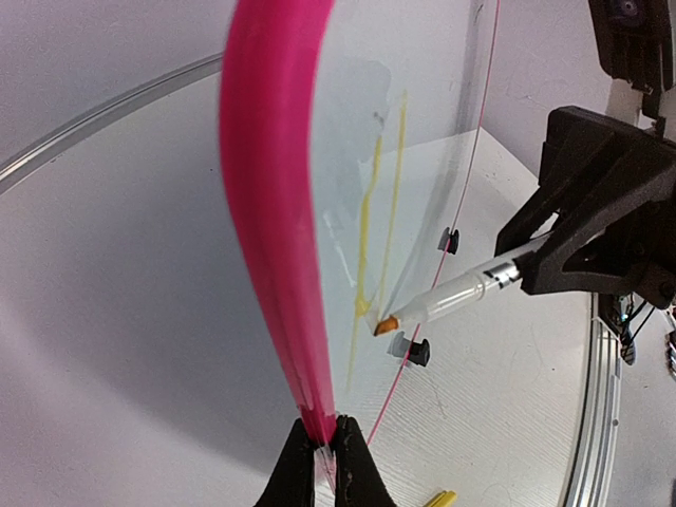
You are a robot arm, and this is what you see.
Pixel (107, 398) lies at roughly 215 mm from the camera.
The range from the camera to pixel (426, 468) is 278 mm.
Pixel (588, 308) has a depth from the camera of 513 mm.
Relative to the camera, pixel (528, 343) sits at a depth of 407 mm.
